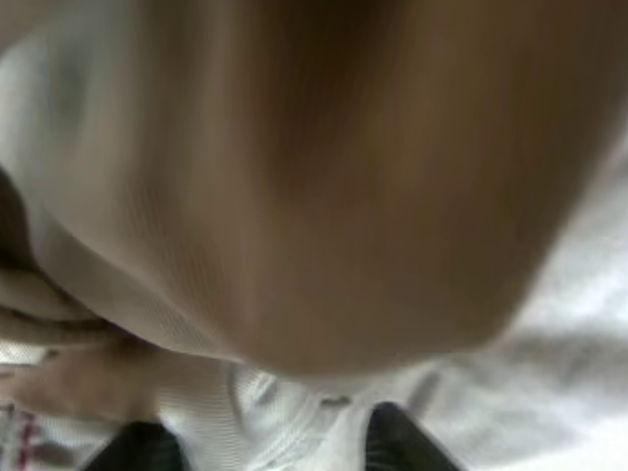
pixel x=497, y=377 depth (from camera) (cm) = 12.6
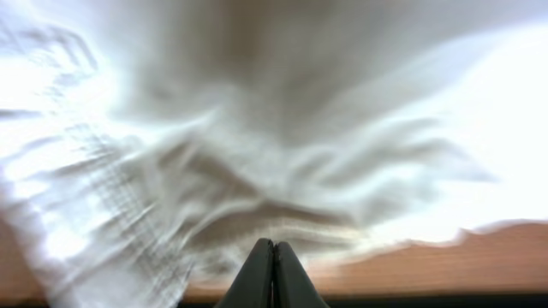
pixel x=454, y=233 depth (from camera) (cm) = 17.2
